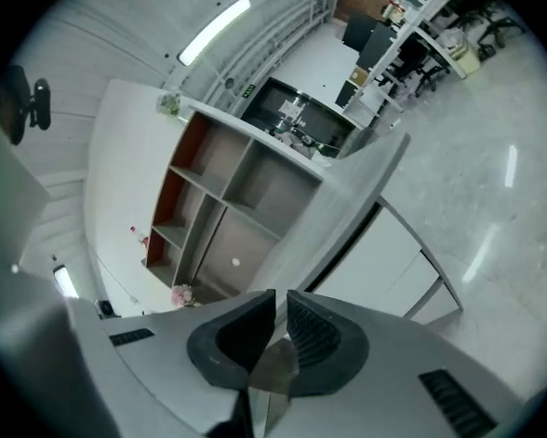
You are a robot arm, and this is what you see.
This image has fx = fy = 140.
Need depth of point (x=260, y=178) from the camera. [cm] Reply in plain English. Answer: In camera coordinates, point (x=260, y=178) has a depth of 59.4 centimetres.
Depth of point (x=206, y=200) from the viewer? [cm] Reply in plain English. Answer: In camera coordinates, point (x=206, y=200) has a depth of 53.0 centimetres.
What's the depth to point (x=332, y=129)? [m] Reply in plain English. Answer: Looking through the camera, point (x=332, y=129) is about 2.772 metres away.
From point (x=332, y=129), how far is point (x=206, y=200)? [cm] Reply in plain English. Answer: From point (x=332, y=129) to point (x=206, y=200) it is 342.7 centimetres.
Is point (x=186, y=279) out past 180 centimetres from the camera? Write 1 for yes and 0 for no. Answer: 0
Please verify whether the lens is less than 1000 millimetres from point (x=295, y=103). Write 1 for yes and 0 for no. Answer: 0
